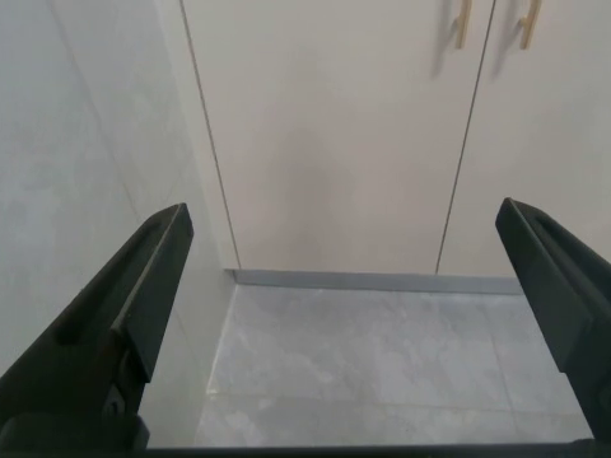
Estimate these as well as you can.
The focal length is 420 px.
(1) What is the true 3D distance from the spot at (125, 148) to the spot at (175, 426)? Tell me briefly.
Solution: The spot at (125, 148) and the spot at (175, 426) sit about 427 mm from each other.
(2) Say how far the spot at (547, 118) is from the spot at (227, 395). Tell me briefly.
Solution: The spot at (547, 118) and the spot at (227, 395) are 703 mm apart.
(3) I need to know: is the spot at (175, 426) nearer the camera than the spot at (481, 280) is? Reply YES or NO.
Solution: YES
(4) From the camera, how far is the spot at (547, 118)? Tell me briefly.
Solution: The spot at (547, 118) has a depth from the camera of 573 mm.
(5) Estimate the camera's range to the spot at (227, 395). Tell me briefly.
Solution: The spot at (227, 395) appears at a camera distance of 761 mm.
(6) How much distance separates the camera from the spot at (271, 199)? Tell me briefly.
Solution: From the lens, the spot at (271, 199) is about 712 mm away.
